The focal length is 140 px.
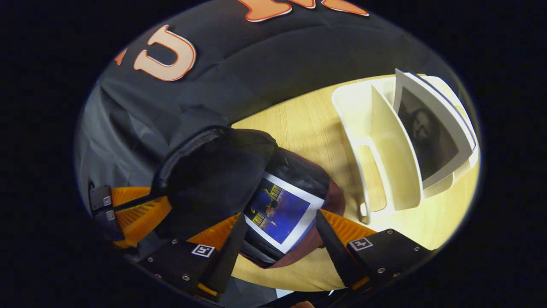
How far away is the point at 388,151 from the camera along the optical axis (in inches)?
8.81

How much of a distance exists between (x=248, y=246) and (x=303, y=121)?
1.477 feet

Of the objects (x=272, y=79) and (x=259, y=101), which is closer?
(x=272, y=79)

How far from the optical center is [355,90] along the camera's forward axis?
0.583ft

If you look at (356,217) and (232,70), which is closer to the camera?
(356,217)

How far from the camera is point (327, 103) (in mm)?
414

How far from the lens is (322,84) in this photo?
404 millimetres

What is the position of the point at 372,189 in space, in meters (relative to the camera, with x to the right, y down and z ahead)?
(0.233, 0.085, 0.257)

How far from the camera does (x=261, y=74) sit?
13.73 inches

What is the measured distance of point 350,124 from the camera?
25.1 cm

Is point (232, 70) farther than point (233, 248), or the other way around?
point (232, 70)

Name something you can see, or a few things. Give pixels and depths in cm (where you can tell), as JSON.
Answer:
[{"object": "dark portrait cover", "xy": [427, 132]}, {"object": "table", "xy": [307, 124], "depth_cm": 42.8}, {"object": "blue book", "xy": [280, 211]}, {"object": "cream bookshelf", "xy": [384, 145], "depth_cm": 23.5}]

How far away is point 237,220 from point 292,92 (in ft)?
1.574

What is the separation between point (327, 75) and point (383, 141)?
0.983 feet

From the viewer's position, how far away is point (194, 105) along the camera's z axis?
1.515 feet

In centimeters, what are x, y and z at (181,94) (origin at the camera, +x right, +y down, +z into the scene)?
(-35.9, -27.8, 39.0)

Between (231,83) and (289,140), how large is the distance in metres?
0.297

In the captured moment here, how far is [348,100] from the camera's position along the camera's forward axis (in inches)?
7.76
